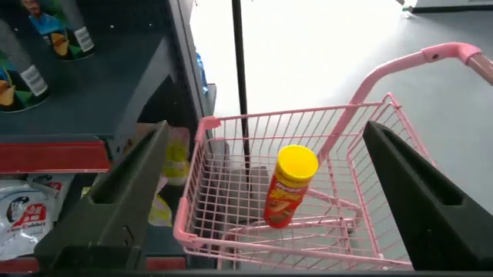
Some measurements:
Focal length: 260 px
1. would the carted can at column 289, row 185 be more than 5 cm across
Yes.
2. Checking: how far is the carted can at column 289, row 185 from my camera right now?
Somewhere near 41.0 cm.
